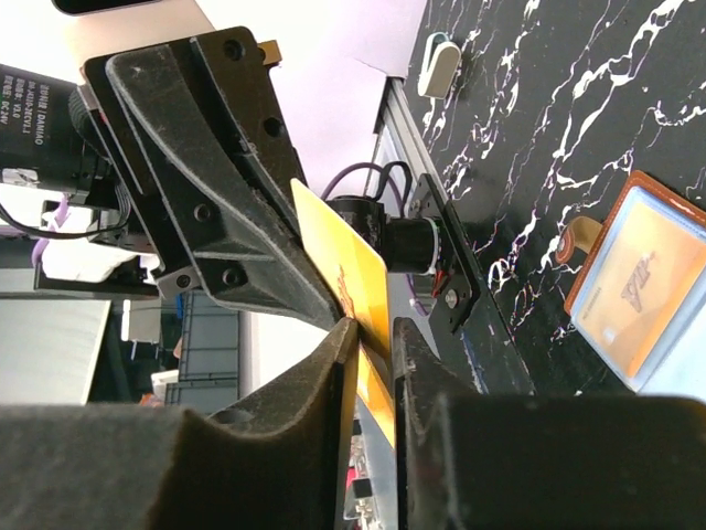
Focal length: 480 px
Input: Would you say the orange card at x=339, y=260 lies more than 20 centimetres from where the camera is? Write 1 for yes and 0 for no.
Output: 0
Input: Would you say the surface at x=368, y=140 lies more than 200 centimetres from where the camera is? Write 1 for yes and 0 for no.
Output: 0
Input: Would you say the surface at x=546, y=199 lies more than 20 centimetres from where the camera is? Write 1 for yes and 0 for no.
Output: 1
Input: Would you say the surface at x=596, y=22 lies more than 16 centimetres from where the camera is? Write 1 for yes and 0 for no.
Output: 1
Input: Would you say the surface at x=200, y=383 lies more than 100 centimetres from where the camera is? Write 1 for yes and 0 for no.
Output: 1
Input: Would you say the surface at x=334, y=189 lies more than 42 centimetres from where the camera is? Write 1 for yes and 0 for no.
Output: 1
